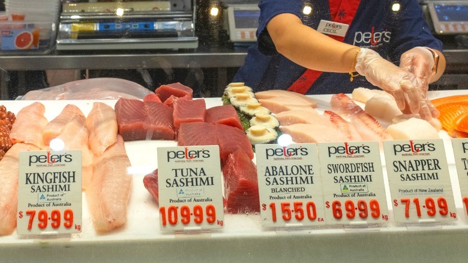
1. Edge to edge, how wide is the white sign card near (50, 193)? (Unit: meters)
0.10 meters.
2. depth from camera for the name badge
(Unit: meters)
1.52 meters.
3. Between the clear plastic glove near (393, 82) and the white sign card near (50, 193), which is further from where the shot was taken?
The clear plastic glove.
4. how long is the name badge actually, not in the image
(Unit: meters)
0.06 meters.
